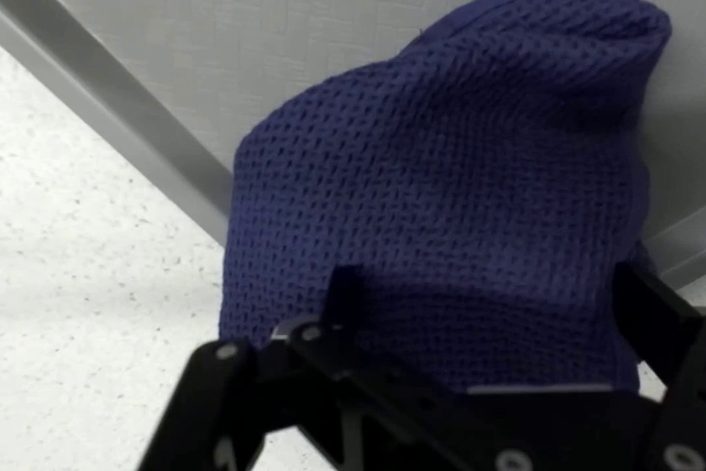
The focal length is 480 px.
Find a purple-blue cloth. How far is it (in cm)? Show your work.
Position in the image: (444, 171)
Opposite edges: (234, 166), (647, 204)
Apparent size = √((647 − 234)² + (204 − 166)²) = 415 px
True size ≈ 13.7 cm
Distance = focal length × true size / apparent size = 480 × 13.7 / 415 = 15.8 cm
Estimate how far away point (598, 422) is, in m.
0.09
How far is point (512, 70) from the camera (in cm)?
14.4
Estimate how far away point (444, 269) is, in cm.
15.1
